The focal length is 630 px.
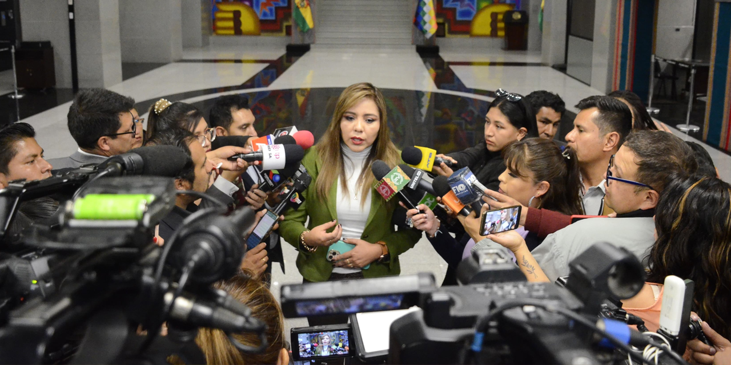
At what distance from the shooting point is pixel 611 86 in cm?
1038

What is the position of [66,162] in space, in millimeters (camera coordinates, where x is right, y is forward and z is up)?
(-1382, 2896, 91)

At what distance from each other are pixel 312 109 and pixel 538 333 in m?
8.19

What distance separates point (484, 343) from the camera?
689 millimetres

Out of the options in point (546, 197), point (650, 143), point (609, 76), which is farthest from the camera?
point (609, 76)

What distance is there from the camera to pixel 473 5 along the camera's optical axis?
1811 centimetres

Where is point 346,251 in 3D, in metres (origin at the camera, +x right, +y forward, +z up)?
(-0.07, 2.45, -0.27)

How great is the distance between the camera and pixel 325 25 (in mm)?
17875

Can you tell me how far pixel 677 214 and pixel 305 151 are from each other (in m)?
1.50

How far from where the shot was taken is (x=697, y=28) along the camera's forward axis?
10523 mm

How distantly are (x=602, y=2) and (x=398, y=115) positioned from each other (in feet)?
15.6

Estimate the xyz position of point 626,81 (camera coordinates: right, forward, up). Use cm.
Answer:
(413, 991, 160)

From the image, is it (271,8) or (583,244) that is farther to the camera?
(271,8)

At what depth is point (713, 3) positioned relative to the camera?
10.5 m

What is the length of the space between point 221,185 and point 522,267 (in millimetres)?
1298

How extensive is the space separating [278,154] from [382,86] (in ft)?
27.9

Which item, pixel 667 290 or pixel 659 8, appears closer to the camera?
pixel 667 290

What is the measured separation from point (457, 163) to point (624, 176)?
917 millimetres

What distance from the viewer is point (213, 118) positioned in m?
3.32

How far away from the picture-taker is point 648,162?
1899 millimetres

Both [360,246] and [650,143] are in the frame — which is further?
[360,246]

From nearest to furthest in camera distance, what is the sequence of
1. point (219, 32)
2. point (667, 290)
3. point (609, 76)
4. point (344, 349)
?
point (667, 290)
point (344, 349)
point (609, 76)
point (219, 32)

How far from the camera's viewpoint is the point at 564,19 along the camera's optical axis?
13.8 m
